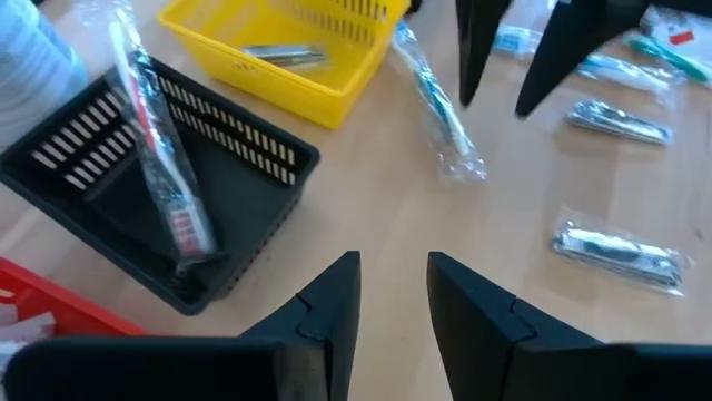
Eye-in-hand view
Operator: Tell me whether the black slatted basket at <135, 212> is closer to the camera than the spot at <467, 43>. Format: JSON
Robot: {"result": false}
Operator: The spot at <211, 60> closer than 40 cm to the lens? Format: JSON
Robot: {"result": true}
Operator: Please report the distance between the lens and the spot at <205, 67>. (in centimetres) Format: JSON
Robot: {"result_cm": 28.6}
